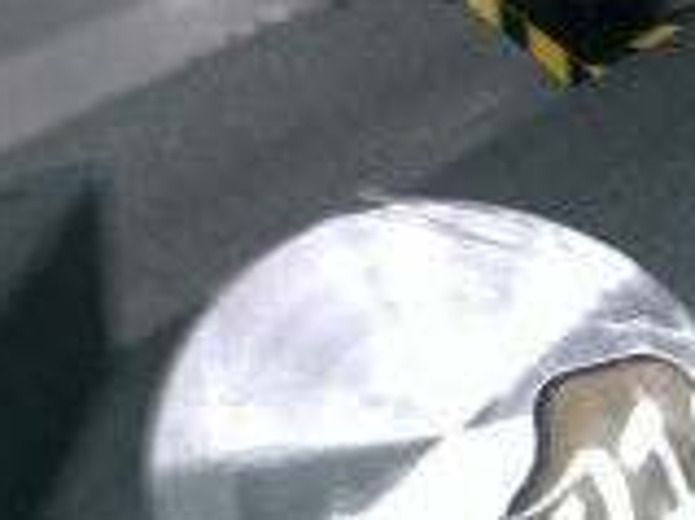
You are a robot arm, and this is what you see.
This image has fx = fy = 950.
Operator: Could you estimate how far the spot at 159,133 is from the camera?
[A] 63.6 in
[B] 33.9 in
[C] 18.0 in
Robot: [A] 63.6 in
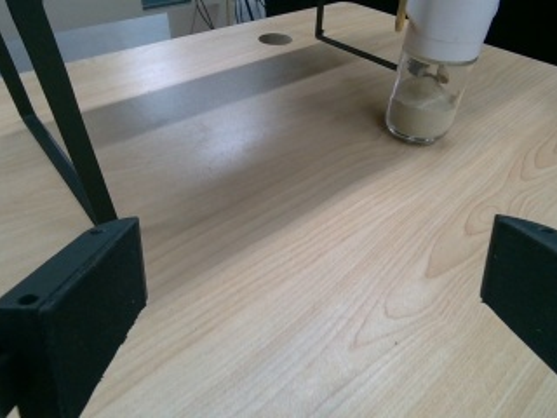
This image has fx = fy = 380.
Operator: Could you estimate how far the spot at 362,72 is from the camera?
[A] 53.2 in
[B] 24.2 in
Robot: [B] 24.2 in
